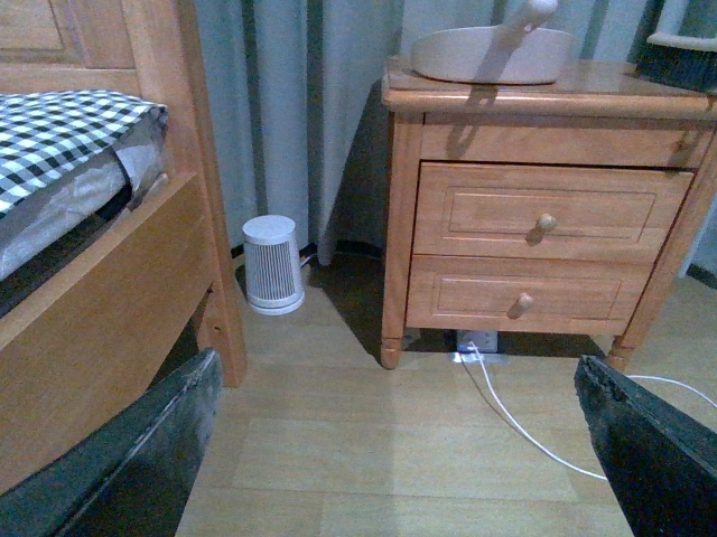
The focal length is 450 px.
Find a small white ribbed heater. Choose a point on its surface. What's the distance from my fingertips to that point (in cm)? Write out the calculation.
Where the fingertips would meet: pixel (397, 368), depth ≈ 10.2 cm
Small white ribbed heater: pixel (275, 288), depth ≈ 96.2 cm
Ahead = object depth - fingertip depth = 96.2 - 10.2 = 86.0 cm
Right of the fingertips ≈ -18.7 cm
Down from the fingertips ≈ 0.7 cm
Straight-line distance = √(ahead² + right² + down²) = √(86.0² + (-18.7)² + 0.7²) = 88.0 cm
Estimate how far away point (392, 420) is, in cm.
75.9
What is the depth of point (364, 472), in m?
0.676
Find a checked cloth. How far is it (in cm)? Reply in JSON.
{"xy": [53, 131], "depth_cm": 38.7}
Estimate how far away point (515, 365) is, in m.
0.868
